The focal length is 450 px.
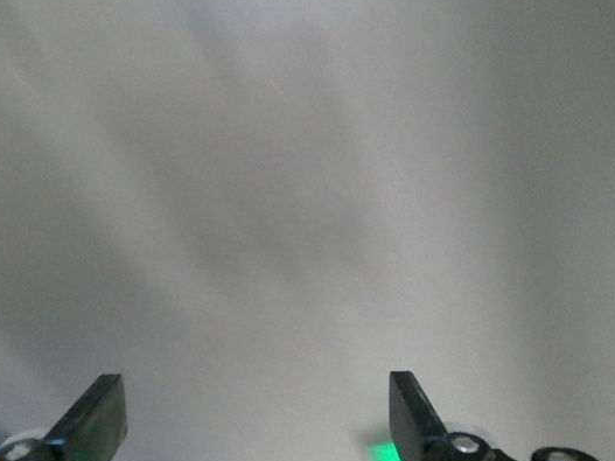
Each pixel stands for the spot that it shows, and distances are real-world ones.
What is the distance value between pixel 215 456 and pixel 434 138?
318 mm

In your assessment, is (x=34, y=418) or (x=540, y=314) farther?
(x=34, y=418)

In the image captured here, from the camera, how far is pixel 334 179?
0.884ft

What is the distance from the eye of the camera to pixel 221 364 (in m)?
0.34

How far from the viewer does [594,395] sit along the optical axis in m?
0.37

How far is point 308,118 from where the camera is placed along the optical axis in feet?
0.82

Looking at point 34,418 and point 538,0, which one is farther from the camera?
point 34,418

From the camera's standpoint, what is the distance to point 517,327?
13.07 inches

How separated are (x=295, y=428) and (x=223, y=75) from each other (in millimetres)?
284

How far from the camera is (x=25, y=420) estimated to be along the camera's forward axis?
0.35 meters

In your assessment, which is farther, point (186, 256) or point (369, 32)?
point (186, 256)

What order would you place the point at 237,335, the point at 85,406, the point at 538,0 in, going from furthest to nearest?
the point at 237,335 → the point at 538,0 → the point at 85,406

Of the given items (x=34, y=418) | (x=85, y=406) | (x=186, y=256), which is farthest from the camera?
(x=34, y=418)

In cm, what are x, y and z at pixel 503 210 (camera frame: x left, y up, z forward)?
(-12.2, 1.2, 28.6)

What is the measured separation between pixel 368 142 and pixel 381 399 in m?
0.21

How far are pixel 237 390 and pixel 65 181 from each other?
198 mm

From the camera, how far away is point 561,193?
282mm

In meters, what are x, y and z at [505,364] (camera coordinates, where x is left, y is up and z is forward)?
(-0.150, -0.102, 0.349)

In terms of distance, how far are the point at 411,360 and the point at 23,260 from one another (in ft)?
0.92

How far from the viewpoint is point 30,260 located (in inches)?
11.22

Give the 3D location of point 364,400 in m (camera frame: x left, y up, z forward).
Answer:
(-0.045, -0.136, 0.362)

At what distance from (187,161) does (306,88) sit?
0.08 m

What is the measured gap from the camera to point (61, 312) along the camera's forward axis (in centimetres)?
30.5
